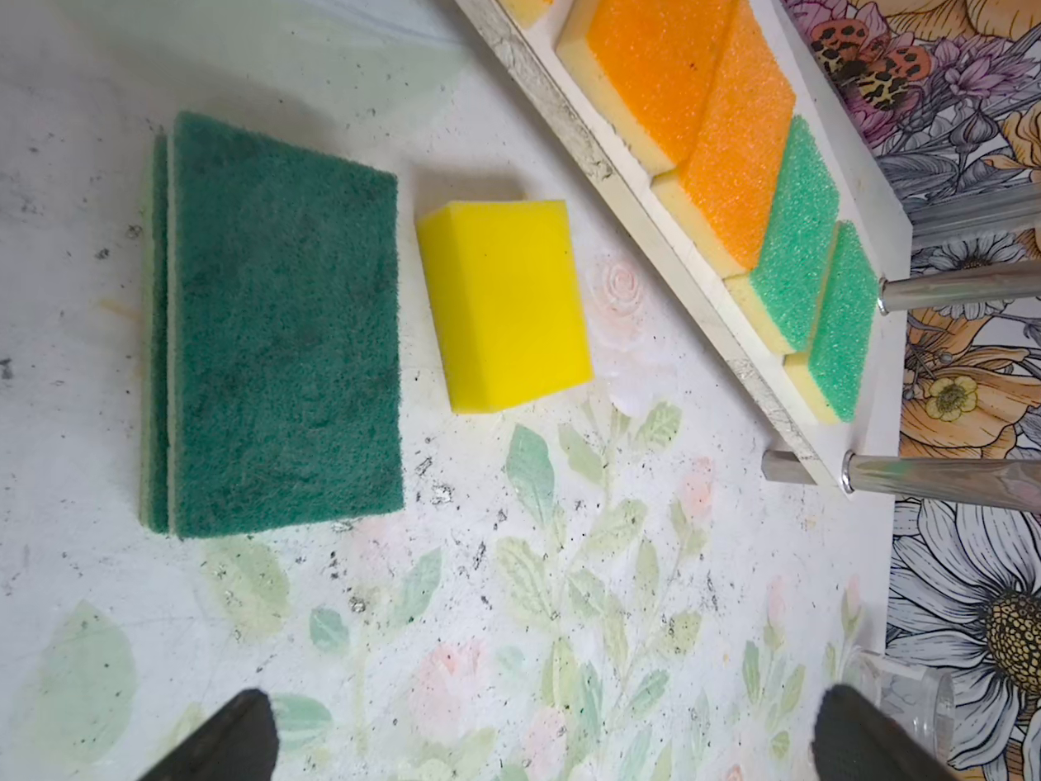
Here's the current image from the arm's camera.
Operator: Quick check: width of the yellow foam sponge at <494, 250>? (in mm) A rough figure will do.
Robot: 72 mm.
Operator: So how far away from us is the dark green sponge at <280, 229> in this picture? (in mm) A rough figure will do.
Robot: 174 mm.
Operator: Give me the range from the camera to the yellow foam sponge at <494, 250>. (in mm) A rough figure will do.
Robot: 246 mm.
